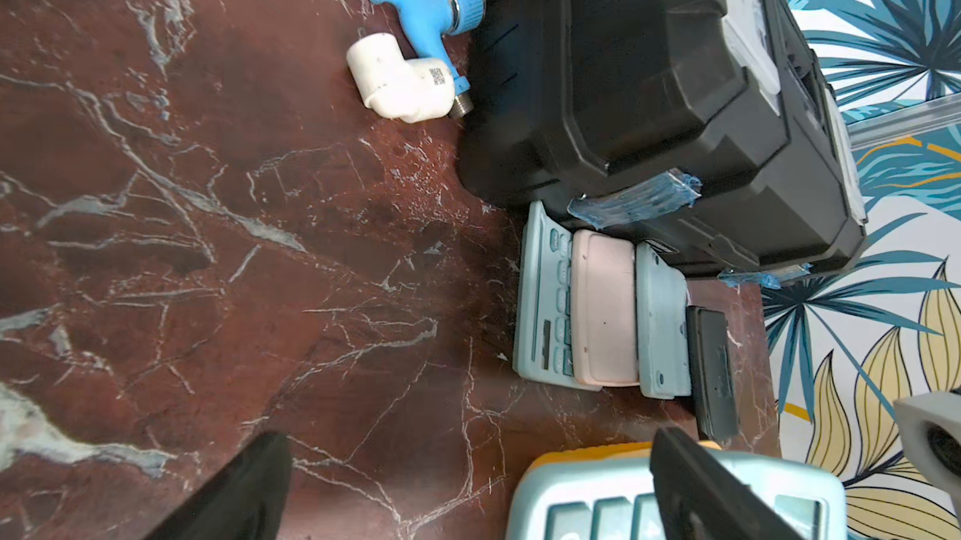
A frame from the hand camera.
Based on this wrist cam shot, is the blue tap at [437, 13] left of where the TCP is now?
yes
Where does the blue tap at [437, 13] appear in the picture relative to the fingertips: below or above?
above
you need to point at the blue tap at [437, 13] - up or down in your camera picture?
up
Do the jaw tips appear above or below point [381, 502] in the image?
above
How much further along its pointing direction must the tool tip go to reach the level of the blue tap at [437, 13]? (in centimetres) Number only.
25.6
